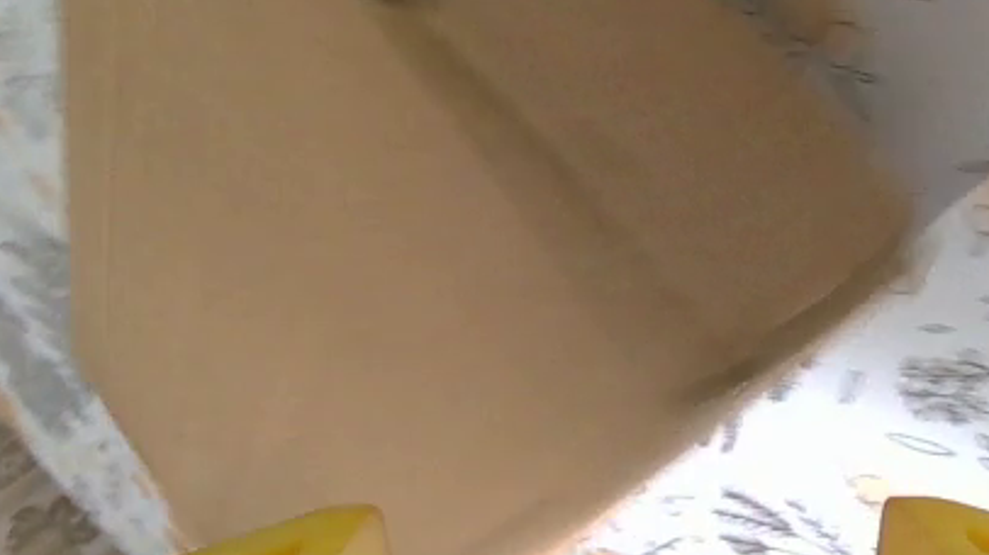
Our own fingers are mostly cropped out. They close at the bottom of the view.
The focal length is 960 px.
The Euclidean distance from the gripper fingertips to the box at [456, 210] is 0.067 m.
